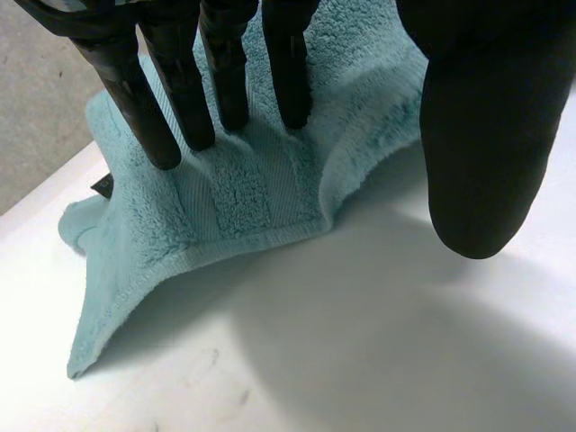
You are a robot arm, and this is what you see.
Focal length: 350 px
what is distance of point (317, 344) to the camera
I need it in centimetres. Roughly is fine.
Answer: Depth: 12 cm.
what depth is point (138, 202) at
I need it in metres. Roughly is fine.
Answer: 0.15 m from the camera.
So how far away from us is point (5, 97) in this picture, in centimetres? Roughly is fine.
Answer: It's 52 cm away.
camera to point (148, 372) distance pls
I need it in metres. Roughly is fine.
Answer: Estimated at 0.15 m.
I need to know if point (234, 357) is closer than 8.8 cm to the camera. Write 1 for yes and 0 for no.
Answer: 0
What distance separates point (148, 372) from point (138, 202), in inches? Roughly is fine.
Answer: My estimate is 3 in.
